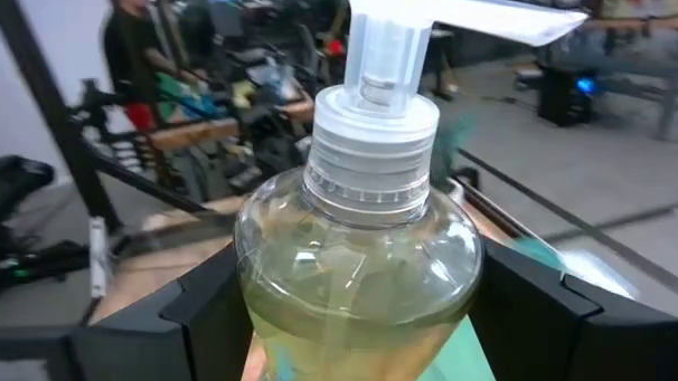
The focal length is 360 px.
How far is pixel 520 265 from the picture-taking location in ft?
0.262

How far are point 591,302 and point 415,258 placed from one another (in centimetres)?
3.5

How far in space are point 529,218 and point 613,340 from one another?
2361 mm

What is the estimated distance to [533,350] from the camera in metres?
0.071

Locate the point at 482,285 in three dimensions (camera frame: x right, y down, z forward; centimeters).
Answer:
(3.5, 2.3, 8.8)

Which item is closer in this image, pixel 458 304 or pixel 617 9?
pixel 458 304

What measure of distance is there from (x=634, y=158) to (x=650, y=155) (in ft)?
0.337

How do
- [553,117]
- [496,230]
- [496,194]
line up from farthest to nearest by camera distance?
[553,117] > [496,194] > [496,230]

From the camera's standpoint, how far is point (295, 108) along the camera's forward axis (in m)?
1.797

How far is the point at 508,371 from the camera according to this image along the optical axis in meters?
0.079

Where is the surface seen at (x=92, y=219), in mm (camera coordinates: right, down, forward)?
(-496, 59, 717)

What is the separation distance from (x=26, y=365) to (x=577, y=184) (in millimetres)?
2820

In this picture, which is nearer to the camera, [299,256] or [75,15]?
[299,256]

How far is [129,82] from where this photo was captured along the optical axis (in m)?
2.456

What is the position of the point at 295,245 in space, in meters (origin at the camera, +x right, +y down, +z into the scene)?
(-0.010, 0.013, 0.088)

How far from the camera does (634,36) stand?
2.848 m

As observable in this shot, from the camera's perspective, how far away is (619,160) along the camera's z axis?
2.555 m

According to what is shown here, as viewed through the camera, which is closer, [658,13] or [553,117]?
[658,13]

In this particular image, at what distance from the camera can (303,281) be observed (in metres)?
0.084

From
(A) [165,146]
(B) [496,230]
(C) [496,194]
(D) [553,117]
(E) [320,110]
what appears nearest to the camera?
(E) [320,110]

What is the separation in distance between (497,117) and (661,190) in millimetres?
1824

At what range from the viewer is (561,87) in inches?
128.30
